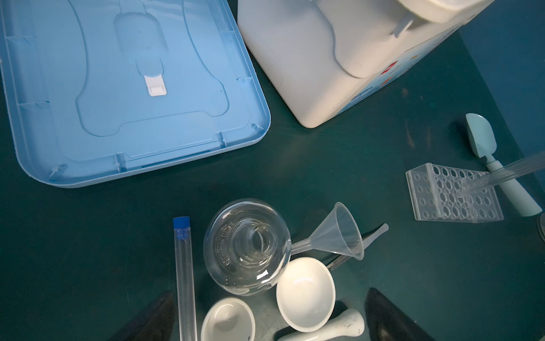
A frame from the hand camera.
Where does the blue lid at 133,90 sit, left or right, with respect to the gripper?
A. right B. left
B. left
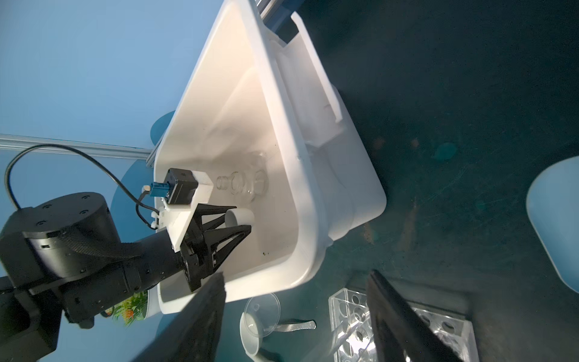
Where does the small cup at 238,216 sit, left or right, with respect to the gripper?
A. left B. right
A. left
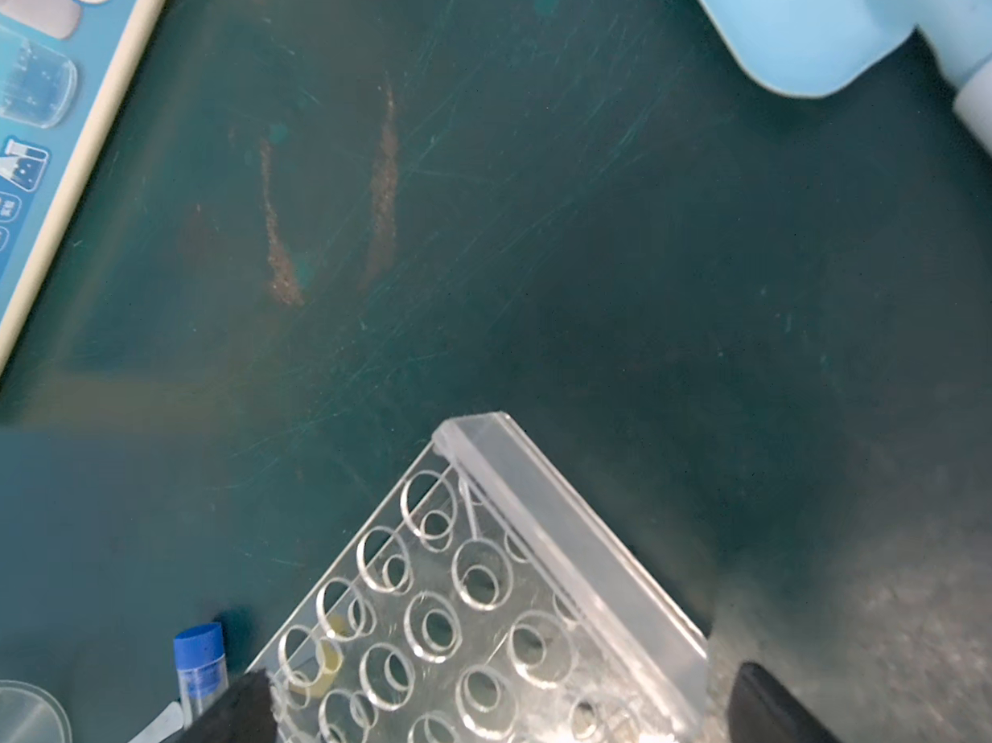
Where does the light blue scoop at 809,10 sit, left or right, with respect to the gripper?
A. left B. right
B. right
